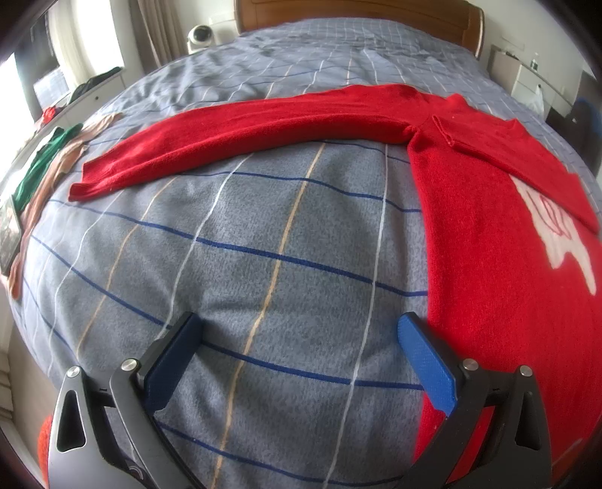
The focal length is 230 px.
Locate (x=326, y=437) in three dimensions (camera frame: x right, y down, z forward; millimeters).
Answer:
(10, 72, 68)

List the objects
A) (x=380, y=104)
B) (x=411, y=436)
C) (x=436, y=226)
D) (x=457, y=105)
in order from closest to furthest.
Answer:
(x=411, y=436) → (x=436, y=226) → (x=380, y=104) → (x=457, y=105)

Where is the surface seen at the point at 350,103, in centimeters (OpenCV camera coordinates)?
(5.2, -15.0, 19.8)

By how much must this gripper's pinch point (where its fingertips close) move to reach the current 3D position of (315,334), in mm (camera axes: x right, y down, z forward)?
(6, -2, -44)

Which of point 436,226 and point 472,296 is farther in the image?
point 436,226

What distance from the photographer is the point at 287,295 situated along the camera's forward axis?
95mm

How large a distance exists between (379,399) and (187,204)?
14.0cm

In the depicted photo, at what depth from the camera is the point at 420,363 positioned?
7.1 cm

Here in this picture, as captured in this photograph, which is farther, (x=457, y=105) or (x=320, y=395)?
(x=457, y=105)

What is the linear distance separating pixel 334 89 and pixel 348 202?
0.18 m

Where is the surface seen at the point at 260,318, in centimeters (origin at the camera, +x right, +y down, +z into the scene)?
(-1.6, 2.7, 9.0)

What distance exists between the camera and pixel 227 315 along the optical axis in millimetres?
91

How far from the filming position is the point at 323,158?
0.467 feet

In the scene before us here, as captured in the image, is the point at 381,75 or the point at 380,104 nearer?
the point at 380,104

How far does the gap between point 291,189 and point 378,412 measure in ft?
0.38

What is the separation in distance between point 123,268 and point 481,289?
18.8 cm

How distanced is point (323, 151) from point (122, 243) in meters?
0.14

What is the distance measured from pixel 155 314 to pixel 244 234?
0.06 m

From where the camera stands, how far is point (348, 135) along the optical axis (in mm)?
158

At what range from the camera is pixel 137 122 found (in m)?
0.23

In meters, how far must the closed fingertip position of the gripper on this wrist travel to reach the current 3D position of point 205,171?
0.11

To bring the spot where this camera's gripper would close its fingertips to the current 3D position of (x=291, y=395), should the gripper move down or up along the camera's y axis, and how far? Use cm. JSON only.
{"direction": "down", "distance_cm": 2.0}

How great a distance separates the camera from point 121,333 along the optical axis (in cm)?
8.6

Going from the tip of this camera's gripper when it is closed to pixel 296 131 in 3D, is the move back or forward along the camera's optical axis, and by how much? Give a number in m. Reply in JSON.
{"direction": "forward", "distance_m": 0.023}

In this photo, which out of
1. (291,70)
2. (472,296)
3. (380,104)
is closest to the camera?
(472,296)

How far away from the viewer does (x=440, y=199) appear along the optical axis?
0.12m

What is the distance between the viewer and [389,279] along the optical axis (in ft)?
0.32
